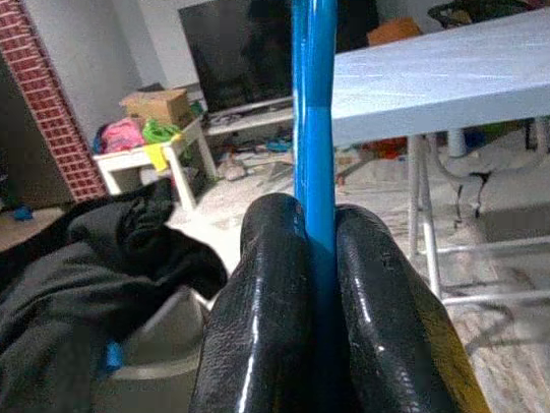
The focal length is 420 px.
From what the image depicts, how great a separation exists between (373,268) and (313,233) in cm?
1.5

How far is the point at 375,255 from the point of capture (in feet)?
0.23

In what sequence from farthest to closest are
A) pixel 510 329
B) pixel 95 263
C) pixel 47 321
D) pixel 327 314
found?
pixel 510 329 → pixel 95 263 → pixel 47 321 → pixel 327 314

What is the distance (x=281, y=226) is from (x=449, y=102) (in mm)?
509

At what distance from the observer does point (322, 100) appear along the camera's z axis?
0.09 m

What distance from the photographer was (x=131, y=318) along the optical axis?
1.606 ft

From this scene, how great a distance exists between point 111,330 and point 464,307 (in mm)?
1034

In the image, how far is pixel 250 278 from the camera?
6.6 cm

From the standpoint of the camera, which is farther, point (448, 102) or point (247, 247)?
point (448, 102)

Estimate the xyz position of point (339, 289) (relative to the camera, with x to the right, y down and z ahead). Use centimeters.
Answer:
(1.2, 1.5, 7.5)

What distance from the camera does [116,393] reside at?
1.626 feet

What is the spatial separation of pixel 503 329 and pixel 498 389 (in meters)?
0.20

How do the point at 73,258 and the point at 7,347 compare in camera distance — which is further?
the point at 73,258

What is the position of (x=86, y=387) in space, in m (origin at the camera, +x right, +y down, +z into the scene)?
(-0.205, 0.197, 0.457)

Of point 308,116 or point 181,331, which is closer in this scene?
point 308,116

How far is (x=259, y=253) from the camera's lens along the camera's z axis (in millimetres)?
70

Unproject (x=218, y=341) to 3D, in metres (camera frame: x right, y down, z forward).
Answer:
(-0.008, 0.020, 0.062)

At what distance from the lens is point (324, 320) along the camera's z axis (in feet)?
0.24

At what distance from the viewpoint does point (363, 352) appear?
5.9cm

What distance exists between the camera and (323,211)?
81mm

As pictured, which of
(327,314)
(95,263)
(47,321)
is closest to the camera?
(327,314)

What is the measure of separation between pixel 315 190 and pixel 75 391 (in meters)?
0.48
